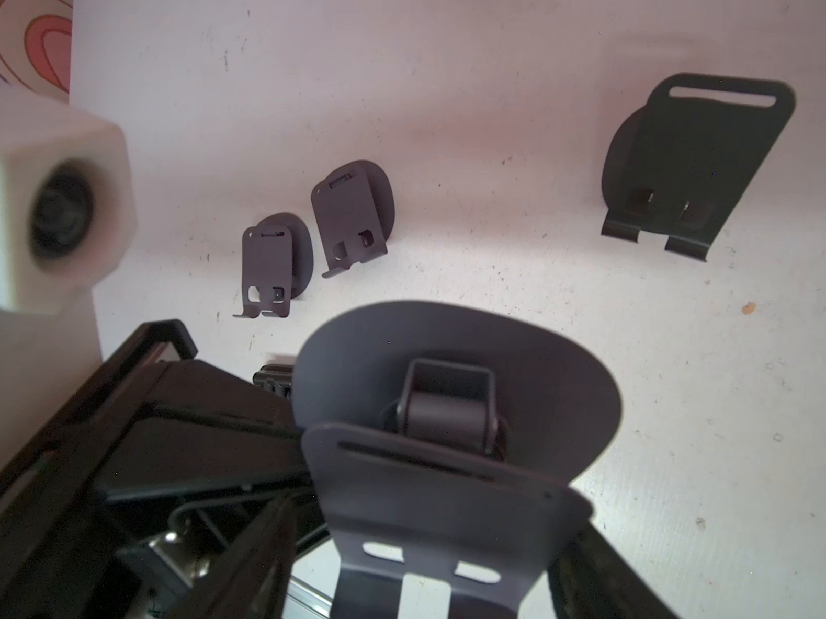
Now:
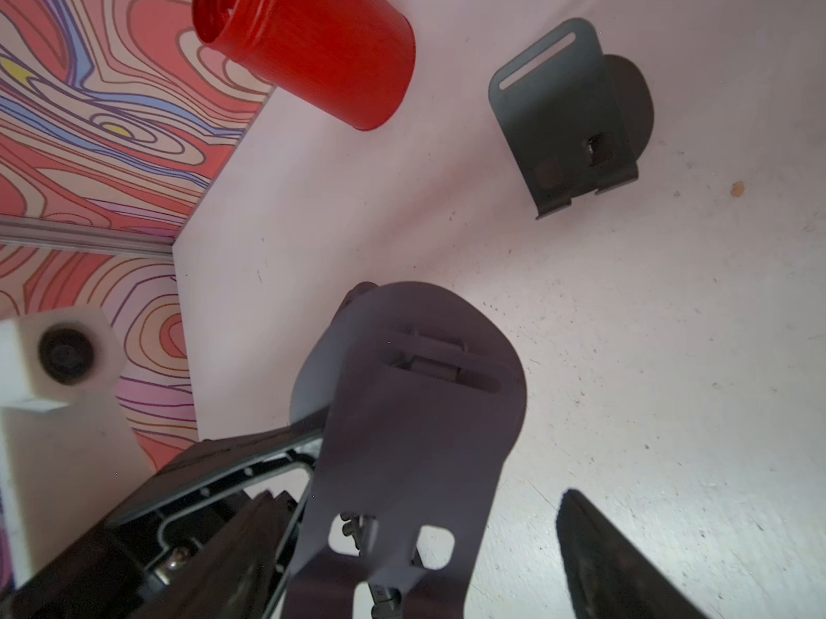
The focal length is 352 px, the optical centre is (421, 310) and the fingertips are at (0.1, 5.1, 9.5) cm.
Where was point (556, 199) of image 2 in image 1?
[622, 223]
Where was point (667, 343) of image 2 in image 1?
[624, 386]
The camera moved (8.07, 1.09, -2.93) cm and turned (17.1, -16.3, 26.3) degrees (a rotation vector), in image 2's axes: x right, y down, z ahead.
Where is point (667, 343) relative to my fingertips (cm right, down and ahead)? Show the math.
Same point in image 1: (624, 386)
Lens distortion: small
With the camera's turn undone = (624, 386) rotated by (-17.1, 16.3, -26.3) degrees = (862, 372)
Parallax in x = 862 − 667 = 195 px
Pixels from centre = 862 − 421 = 441 px
Depth = (focal length × move right − pixels from centre × move ahead) / parallax = (352 × 8.07 − 441 × (-2.93)) / 195 = (2840.64 − (-1292.13)) / 195 = 4132.77 / 195 = 21.2 cm
Right of the camera ≈ 14.9 cm
Down from the camera ≈ 1.8 cm
From the fingertips = (right, down, depth) − fingertips = (14.9, 1.8, 21.2) − (0.1, 5.1, 9.5) = (14.8, -3.3, 11.7) cm
Would closing now pinch that exact spot? no
